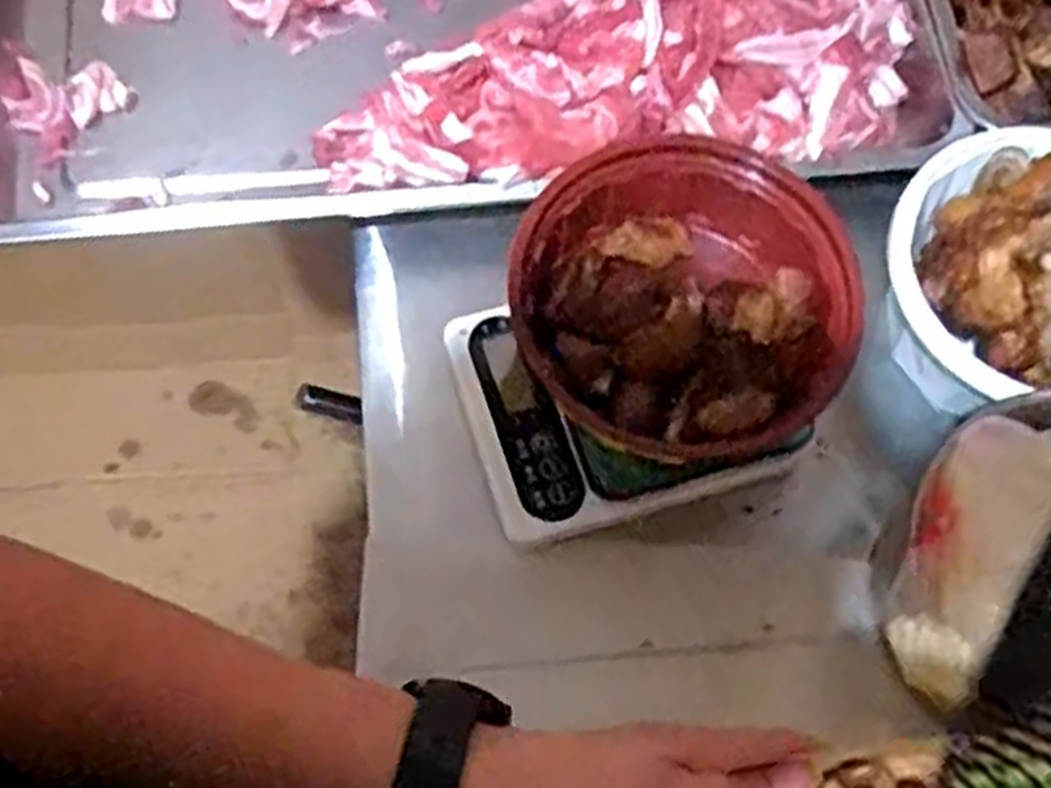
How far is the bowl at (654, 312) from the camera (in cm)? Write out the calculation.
Edge pixels: (506, 301), (863, 301)
True size ≈ 18.9 cm
Size in the image = 863 - 506 = 357 px
Focal length ≈ 1040 px
Depth = focal length × true size / size in the image = 1040 × 18.9 / 357 = 55.1 cm
